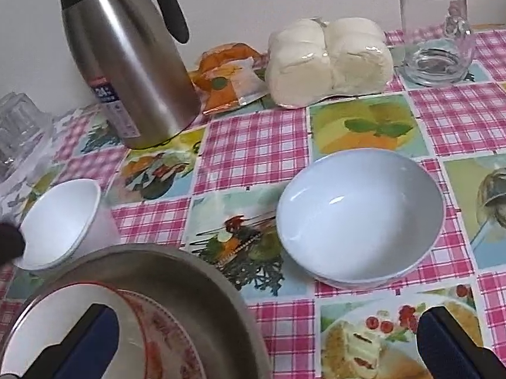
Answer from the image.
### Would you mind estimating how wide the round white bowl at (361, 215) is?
That'd be about 11.2 cm.

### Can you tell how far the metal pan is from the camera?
Estimated at 23.4 cm.

